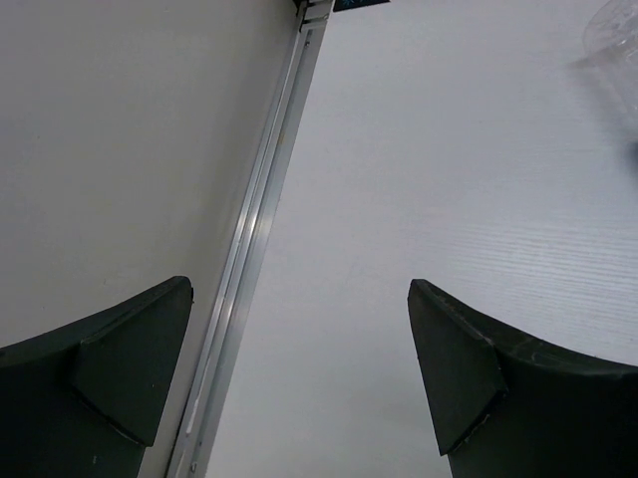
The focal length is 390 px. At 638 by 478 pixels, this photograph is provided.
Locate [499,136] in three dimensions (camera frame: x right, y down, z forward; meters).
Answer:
(0.172, -0.097, 0.355)

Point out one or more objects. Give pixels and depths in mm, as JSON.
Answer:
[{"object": "metal rail", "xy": [261, 240], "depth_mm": 462}]

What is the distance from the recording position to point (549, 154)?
33.2 cm

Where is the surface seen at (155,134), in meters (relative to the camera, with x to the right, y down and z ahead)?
(-0.158, -0.109, 0.393)

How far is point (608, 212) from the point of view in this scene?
0.300 m

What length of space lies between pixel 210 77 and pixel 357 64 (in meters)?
0.170

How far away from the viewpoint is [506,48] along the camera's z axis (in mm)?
378

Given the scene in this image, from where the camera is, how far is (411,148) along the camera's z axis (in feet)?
1.281

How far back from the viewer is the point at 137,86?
1.208 feet

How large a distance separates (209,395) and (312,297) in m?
0.165

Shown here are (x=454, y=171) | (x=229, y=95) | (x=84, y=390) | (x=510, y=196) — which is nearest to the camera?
(x=84, y=390)

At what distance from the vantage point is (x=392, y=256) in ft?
1.202

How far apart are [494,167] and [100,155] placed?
353mm

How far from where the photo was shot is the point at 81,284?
344 millimetres

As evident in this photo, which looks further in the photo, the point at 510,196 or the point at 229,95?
the point at 229,95

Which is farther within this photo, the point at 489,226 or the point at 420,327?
the point at 489,226

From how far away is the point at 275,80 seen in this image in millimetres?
544

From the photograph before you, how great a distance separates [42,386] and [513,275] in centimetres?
32.6
